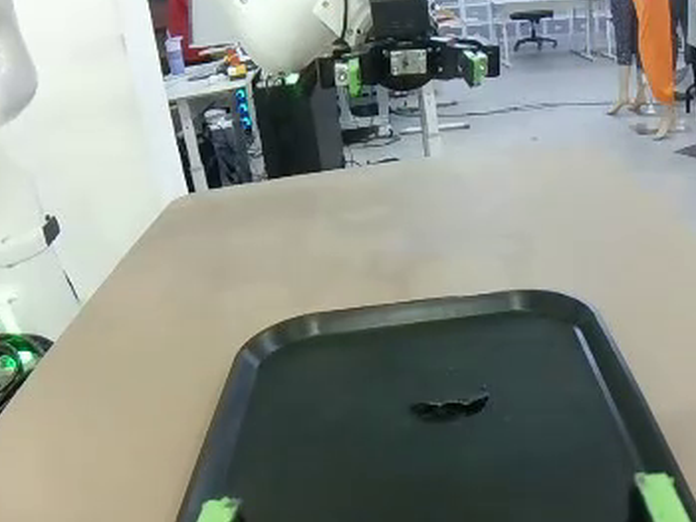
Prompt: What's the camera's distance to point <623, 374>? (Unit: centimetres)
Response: about 40.9 centimetres

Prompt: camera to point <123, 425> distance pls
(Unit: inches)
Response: about 18.7 inches

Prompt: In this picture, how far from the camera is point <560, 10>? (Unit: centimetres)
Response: about 556.3 centimetres

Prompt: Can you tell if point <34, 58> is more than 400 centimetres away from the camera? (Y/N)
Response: N

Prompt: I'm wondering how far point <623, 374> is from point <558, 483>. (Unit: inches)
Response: about 3.7 inches

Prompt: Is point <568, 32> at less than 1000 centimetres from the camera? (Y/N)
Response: Y

